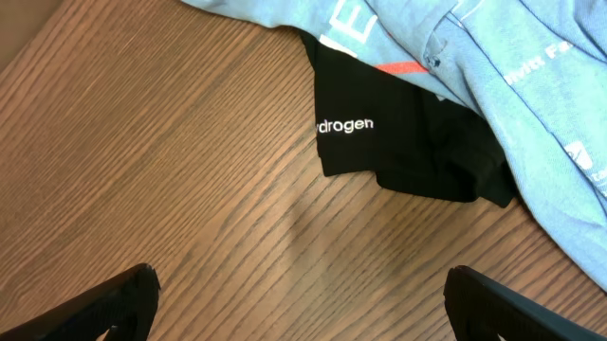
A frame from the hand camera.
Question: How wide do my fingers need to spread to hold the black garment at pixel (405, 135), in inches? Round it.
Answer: 3

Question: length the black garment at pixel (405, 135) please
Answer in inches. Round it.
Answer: 6

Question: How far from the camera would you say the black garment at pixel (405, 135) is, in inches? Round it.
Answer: 8

